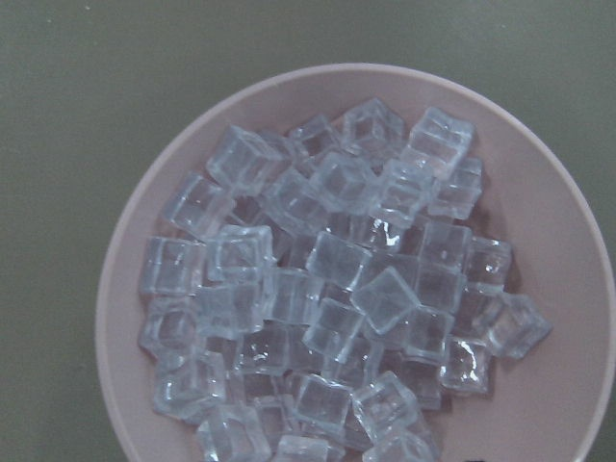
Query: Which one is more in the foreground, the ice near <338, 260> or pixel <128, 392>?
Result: It's pixel <128, 392>.
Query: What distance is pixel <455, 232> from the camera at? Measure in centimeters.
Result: Roughly 20.6 cm.
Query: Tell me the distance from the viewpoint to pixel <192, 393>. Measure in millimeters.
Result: I'd estimate 175 mm.
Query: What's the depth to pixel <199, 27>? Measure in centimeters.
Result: Depth: 28.3 cm.
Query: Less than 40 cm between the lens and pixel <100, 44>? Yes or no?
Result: Yes
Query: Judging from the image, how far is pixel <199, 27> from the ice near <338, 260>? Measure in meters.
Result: approx 0.184 m
